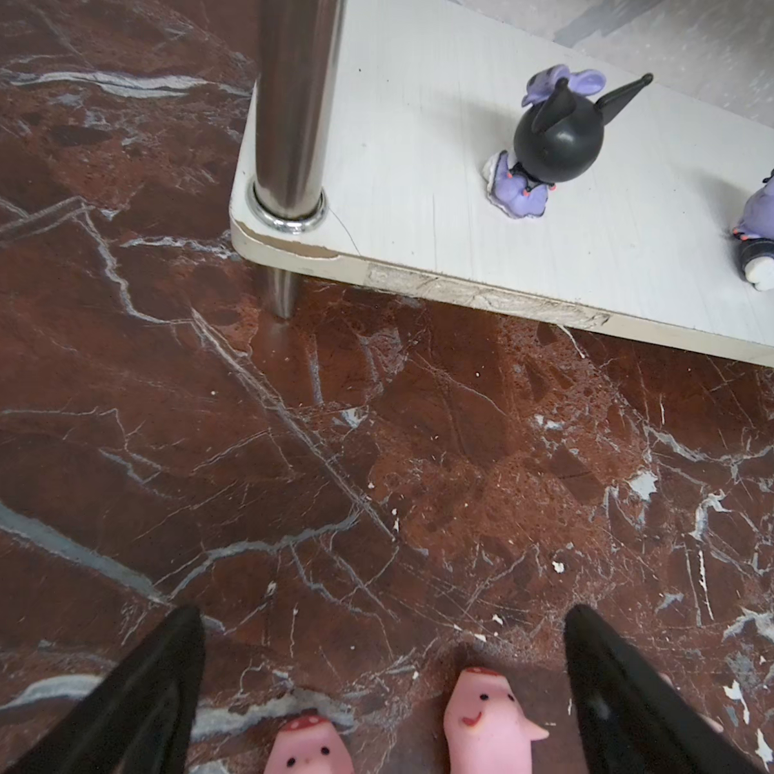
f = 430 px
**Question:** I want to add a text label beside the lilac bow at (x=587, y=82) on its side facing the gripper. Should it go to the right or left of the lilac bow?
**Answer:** left

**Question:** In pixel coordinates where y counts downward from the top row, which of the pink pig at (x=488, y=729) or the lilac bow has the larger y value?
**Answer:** the pink pig

